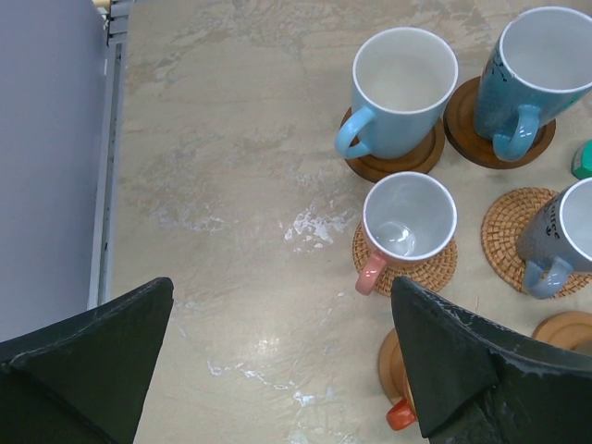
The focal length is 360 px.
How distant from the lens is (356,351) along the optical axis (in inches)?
13.05

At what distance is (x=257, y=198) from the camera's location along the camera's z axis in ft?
1.261

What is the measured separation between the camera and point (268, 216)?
0.377 metres

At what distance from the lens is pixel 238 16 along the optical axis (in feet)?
1.515

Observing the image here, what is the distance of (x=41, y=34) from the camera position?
393mm

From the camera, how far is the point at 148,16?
47.6 cm

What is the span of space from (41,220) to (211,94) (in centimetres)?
22.8

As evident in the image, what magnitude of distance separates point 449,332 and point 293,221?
0.938 feet

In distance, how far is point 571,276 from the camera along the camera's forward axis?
328 mm

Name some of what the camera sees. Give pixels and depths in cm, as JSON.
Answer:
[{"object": "coasters", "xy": [437, 275], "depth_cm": 34.0}]

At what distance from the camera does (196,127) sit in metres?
0.418

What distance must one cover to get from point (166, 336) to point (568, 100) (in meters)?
0.403

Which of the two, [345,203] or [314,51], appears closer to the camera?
[345,203]

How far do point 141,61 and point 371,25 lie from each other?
11.53 inches

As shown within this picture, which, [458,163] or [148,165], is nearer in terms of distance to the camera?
[458,163]

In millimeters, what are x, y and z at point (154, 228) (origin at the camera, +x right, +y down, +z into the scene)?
(-158, 4, 386)

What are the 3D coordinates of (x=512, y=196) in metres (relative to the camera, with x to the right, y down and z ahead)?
(0.212, -0.029, 0.356)

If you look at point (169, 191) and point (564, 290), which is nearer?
point (564, 290)
